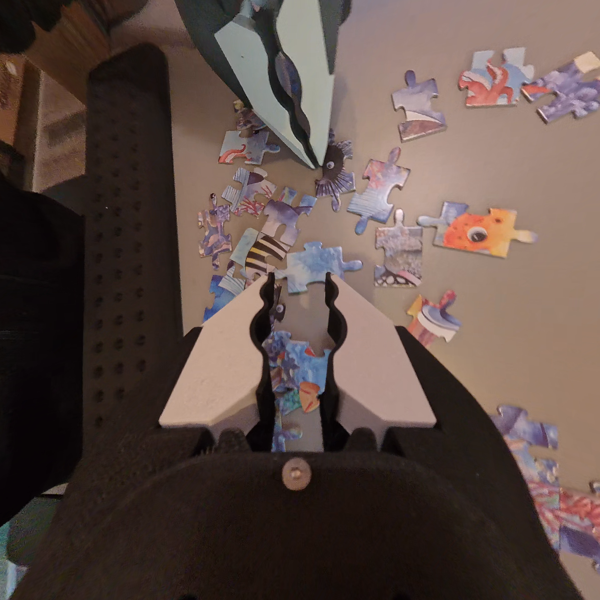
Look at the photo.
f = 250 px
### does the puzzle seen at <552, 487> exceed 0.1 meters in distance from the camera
Yes

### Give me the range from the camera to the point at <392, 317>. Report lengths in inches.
7.4 inches

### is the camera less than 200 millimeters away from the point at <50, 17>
No

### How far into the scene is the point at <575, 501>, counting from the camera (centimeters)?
14.7 centimeters

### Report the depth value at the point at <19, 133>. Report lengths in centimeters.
158.9 centimeters

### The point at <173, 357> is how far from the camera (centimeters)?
8.0 centimeters

